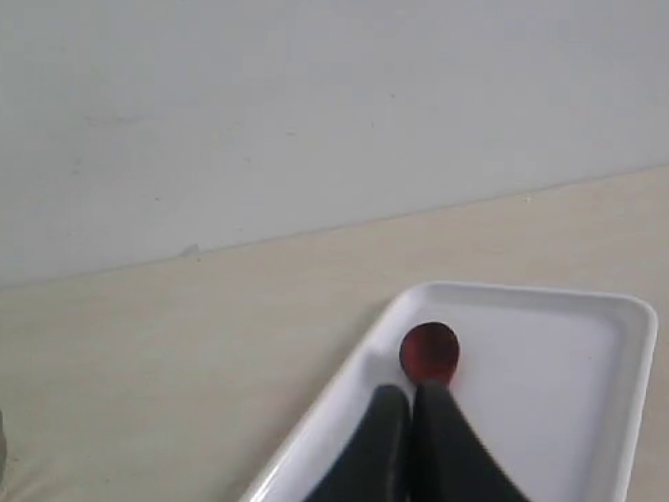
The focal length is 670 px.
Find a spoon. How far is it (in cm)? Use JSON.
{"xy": [431, 345], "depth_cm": 45.4}
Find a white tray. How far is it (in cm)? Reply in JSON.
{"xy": [548, 386], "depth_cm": 42.7}
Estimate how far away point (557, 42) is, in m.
0.603
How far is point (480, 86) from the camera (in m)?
0.620
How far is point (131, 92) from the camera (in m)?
0.607
